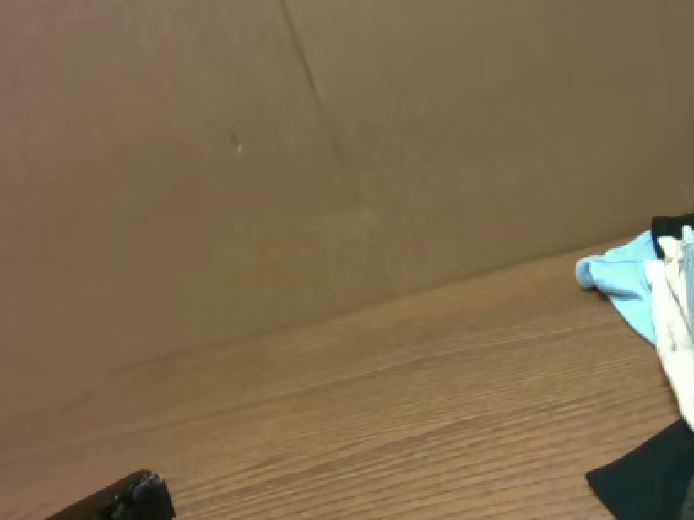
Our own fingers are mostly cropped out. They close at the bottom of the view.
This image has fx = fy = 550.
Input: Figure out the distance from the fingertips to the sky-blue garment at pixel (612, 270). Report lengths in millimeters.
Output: 441 mm
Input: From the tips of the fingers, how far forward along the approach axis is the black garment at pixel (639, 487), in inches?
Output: 6 in
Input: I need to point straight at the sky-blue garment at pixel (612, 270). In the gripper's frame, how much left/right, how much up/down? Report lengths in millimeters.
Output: Right 167 mm, down 110 mm
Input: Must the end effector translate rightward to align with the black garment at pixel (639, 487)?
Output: Yes
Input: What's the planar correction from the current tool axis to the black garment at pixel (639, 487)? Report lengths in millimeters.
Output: Right 118 mm, down 149 mm
